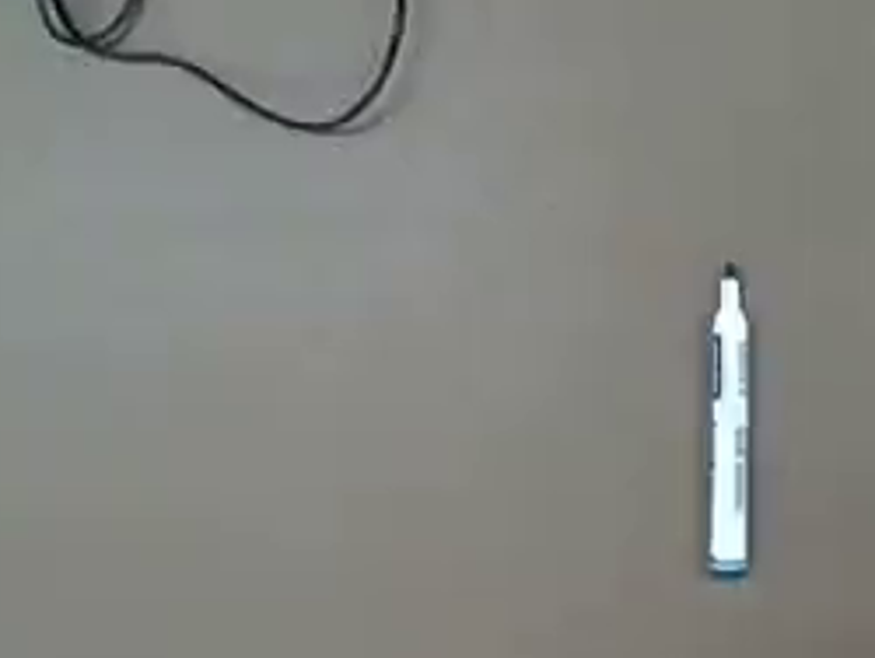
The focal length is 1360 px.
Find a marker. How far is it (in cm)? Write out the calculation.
Position in the image: (726, 425)
Edges: (728, 264), (728, 579)
Size in pixels = 579 - 264 = 315 px
Real size ≈ 13.8 cm
Depth = focal length · real size / size in pixels = 1360 · 13.8 / 315 = 59.6 cm
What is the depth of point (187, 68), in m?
0.592
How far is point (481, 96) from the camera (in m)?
0.588
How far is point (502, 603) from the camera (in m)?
0.614
